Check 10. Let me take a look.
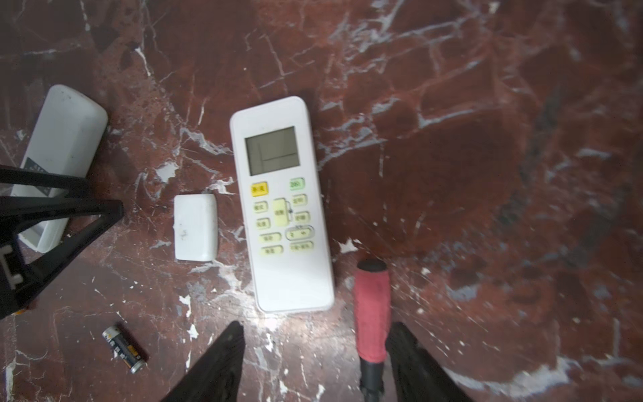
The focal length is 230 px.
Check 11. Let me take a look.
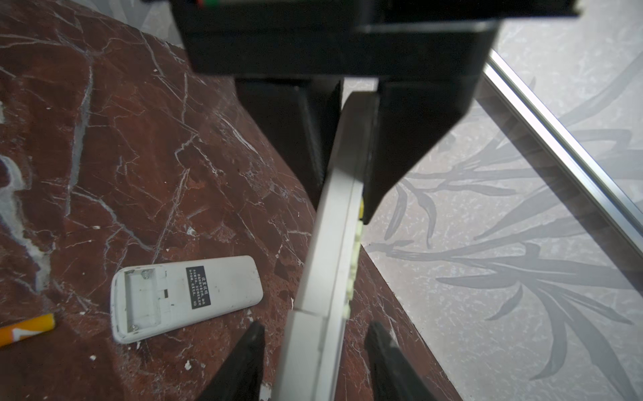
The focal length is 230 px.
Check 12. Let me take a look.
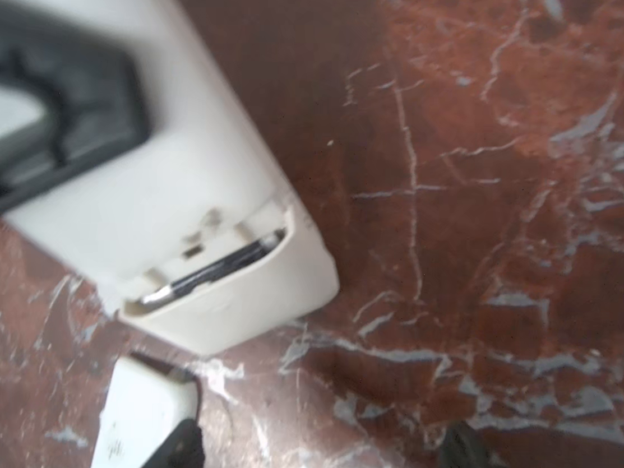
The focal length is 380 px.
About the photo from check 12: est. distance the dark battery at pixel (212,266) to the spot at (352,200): 5 cm
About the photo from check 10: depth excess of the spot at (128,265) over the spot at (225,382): 12 cm
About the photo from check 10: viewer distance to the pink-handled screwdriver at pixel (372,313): 14 cm
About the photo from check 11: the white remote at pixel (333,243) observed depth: 8 cm
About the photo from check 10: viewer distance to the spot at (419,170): 15 cm
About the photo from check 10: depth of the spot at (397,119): 15 cm
